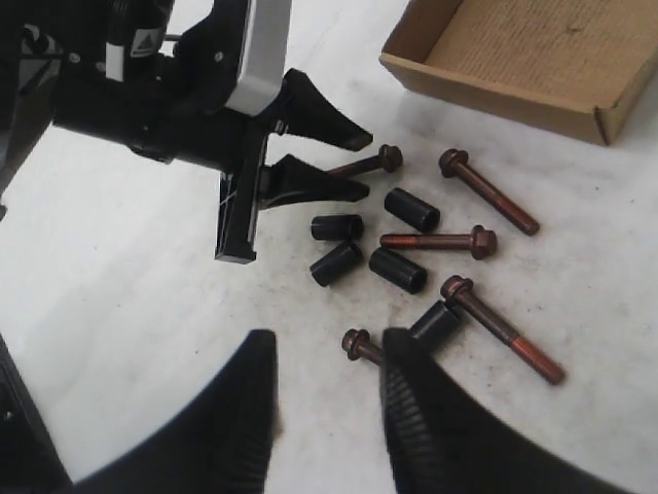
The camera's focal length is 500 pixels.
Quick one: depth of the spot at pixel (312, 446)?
Approx. 31.1 cm
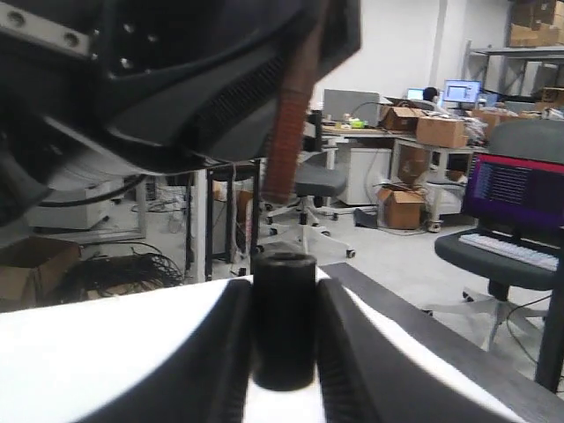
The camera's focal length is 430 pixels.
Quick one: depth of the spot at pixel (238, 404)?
Approx. 9.2 cm
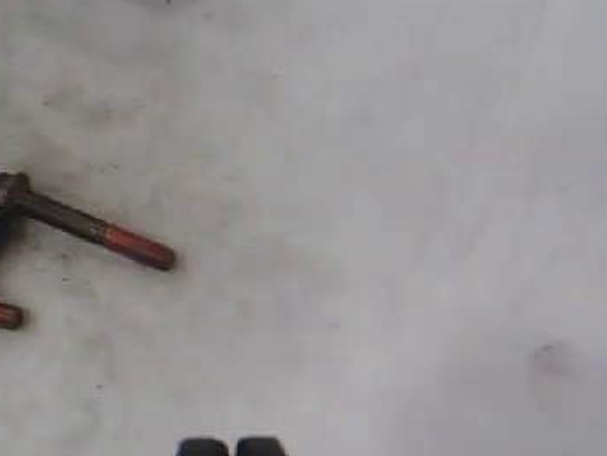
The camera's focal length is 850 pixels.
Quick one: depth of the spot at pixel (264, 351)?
Approx. 31.3 cm
